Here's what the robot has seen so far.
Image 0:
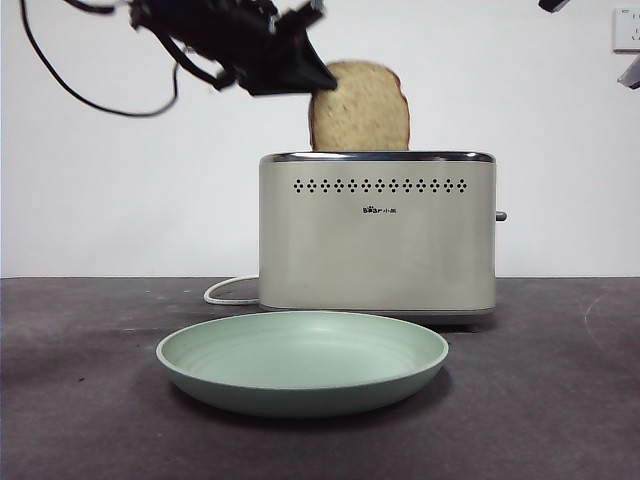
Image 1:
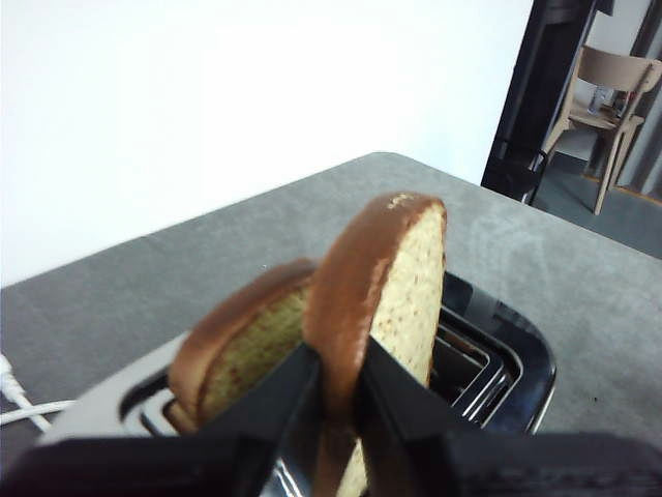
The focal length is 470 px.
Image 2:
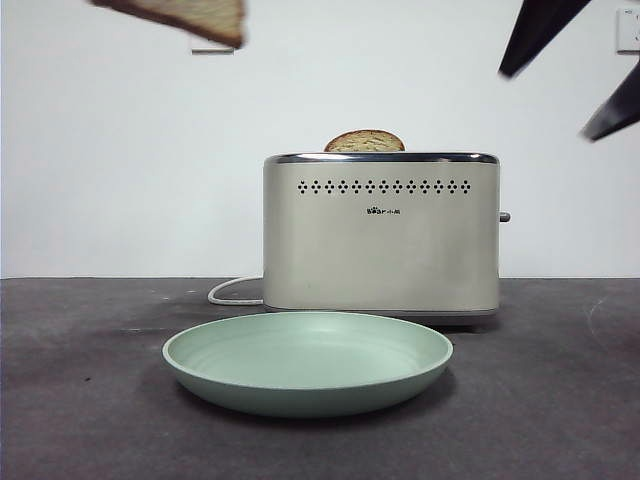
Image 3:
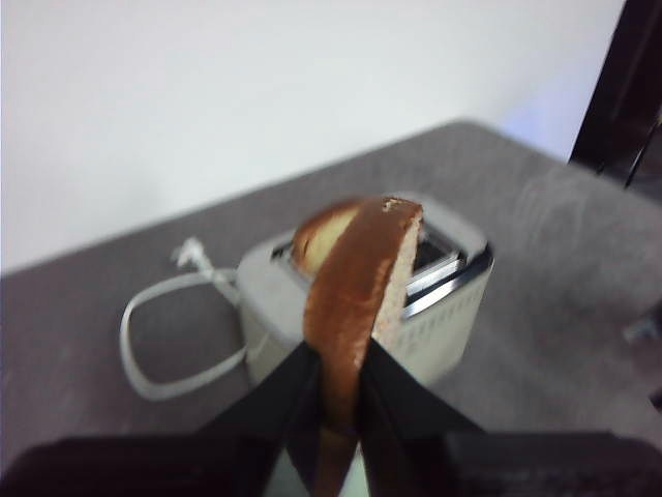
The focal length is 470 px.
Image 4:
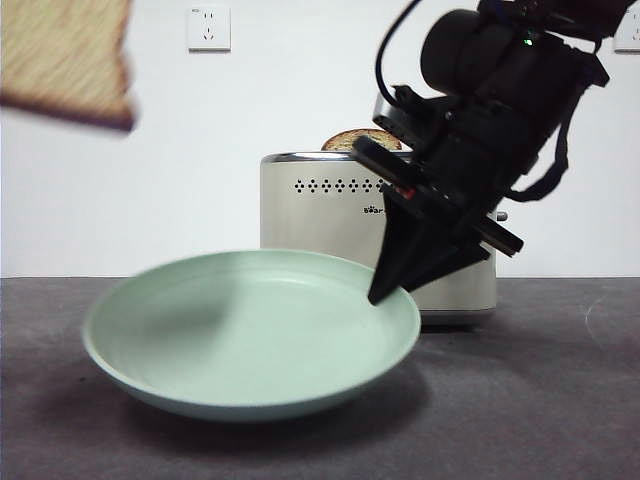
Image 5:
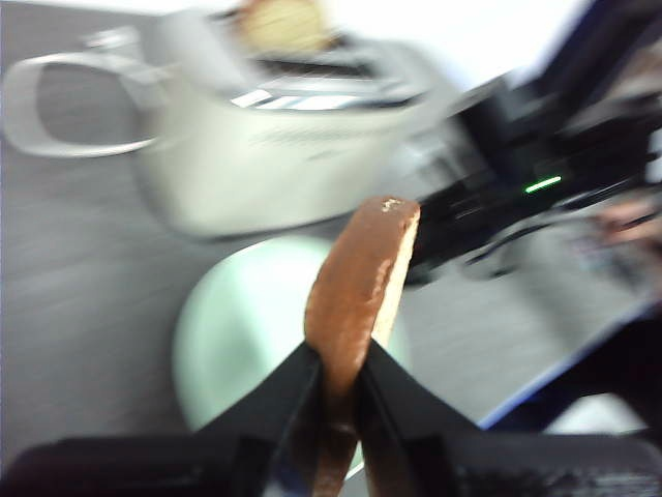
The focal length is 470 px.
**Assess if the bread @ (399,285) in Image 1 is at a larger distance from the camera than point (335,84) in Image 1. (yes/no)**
No.

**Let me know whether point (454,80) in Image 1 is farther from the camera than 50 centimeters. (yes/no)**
Yes.

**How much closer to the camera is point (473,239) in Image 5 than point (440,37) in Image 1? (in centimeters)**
53.9 centimeters.

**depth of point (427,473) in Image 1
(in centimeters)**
6.6 centimeters.

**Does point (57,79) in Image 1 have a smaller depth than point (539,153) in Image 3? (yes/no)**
Yes.

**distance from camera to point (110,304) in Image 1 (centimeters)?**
50.5 centimeters.

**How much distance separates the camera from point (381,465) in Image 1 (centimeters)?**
9.6 centimeters.

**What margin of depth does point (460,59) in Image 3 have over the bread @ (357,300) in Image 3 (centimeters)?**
92.4 centimeters.

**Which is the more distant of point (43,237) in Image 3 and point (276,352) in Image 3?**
Point (43,237) in Image 3.

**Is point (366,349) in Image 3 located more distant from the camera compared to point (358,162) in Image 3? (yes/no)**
No.

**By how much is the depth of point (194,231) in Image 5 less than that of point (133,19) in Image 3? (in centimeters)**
12.3 centimeters.

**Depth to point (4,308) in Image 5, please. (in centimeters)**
37.4 centimeters.

